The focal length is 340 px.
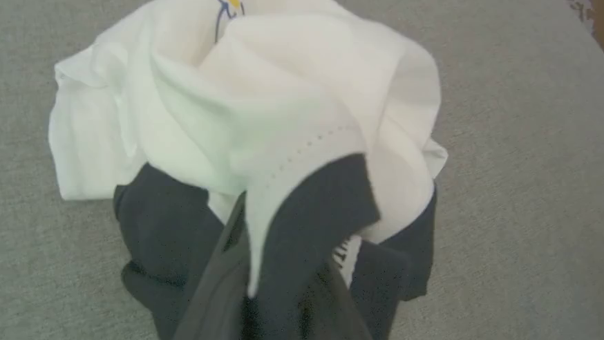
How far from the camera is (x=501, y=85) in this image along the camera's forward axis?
1.019ft

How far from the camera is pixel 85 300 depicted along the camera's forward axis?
148 millimetres

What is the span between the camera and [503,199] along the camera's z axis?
0.261 m

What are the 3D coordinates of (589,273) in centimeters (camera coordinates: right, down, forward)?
(22.9, 8.3, 27.9)

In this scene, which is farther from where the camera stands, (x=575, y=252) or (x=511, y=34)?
(x=511, y=34)

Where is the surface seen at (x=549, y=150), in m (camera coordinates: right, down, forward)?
(0.215, -0.017, 0.303)

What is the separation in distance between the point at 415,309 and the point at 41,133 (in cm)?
22.9

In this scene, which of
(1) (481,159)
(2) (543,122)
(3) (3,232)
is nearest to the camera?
(3) (3,232)

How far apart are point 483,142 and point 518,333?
136mm

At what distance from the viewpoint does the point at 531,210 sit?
0.270 metres

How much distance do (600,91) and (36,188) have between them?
53.2 cm

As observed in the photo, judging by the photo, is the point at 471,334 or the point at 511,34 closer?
the point at 471,334

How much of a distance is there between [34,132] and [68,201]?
42mm

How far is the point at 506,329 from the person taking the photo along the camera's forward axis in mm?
234

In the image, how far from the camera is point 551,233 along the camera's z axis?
10.71 inches

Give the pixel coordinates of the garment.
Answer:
(259, 90)

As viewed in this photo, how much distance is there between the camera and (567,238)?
279 mm

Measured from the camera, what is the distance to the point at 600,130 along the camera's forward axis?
353 millimetres
